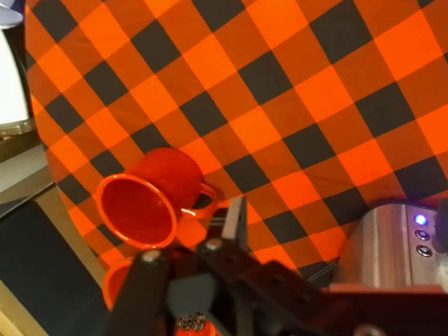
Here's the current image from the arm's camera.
closest between the red mug near x=145, y=197 and the bright blue light: the bright blue light
width across the red mug near x=145, y=197: 80 mm
longest extent of the red mug near x=145, y=197: 115 mm
the small round button near x=424, y=251 ↔ the red mug near x=145, y=197 distance: 303 mm
viewer distance to the small round button near x=424, y=251: 264 mm
